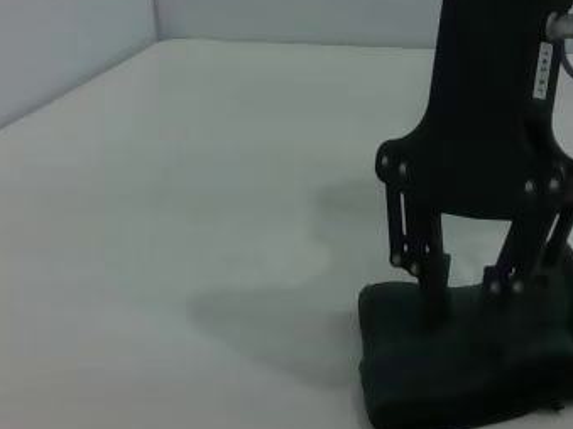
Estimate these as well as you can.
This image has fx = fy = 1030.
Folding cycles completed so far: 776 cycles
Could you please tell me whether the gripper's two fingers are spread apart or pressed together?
The two fingers are spread apart, with a gap between them.
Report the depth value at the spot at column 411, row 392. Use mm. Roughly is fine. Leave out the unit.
401
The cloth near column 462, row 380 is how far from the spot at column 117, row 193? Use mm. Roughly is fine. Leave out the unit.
297
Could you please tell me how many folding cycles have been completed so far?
776 cycles
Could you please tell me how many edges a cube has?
12 edges
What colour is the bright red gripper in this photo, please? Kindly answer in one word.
Black
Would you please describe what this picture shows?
A black robotic gripper reaches down to a dark, soft-looking item on a plain, pale surface.
